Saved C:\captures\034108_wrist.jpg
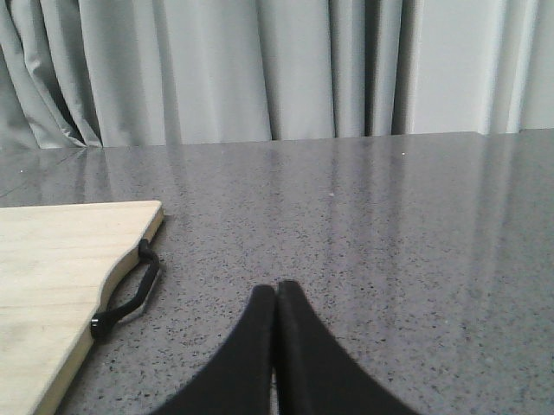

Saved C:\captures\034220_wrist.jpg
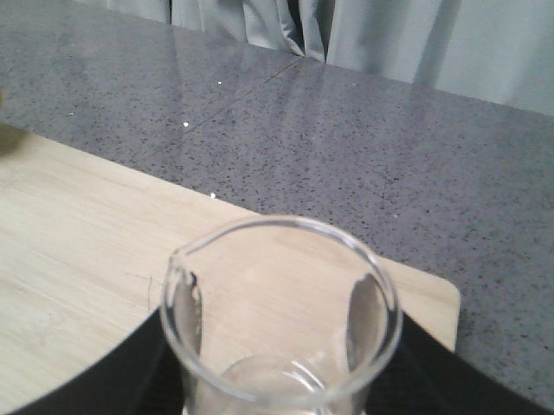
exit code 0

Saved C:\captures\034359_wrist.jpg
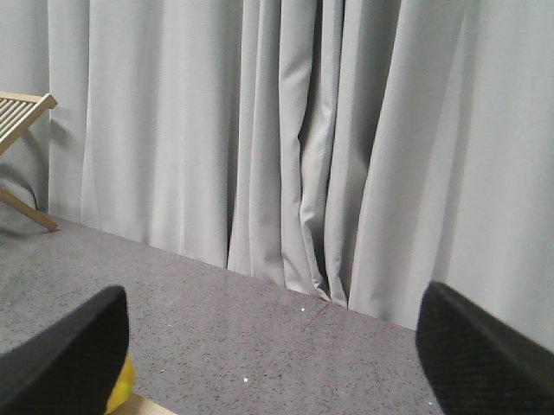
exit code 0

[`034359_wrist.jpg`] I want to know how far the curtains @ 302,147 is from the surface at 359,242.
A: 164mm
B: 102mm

A

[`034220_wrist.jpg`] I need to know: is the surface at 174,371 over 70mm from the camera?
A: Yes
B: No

A

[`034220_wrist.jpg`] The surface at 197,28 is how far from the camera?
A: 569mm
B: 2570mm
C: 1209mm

A

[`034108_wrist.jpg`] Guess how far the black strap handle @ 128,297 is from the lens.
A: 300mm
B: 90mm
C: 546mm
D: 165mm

A

